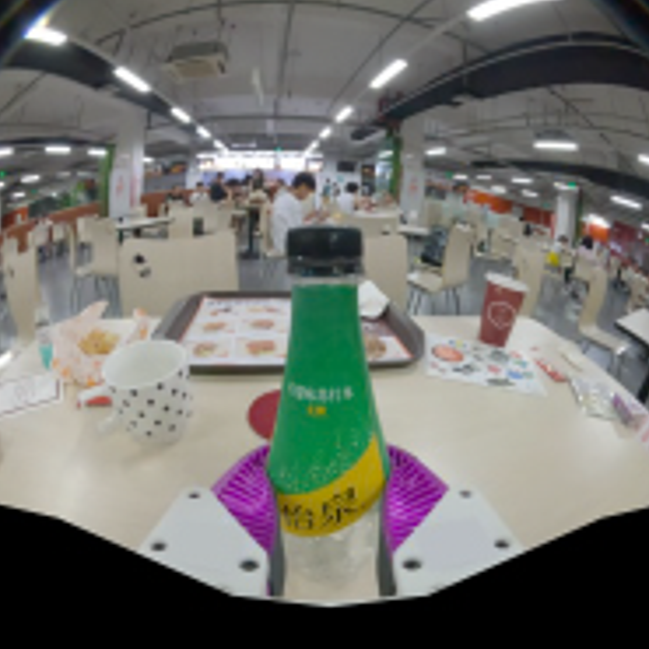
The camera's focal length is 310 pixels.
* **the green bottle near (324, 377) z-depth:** 0.3 ft.
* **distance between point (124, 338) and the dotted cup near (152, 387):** 0.6 ft.
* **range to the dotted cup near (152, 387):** 0.7 ft.
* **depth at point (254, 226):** 14.3 ft.
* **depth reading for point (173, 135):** 18.7 ft.
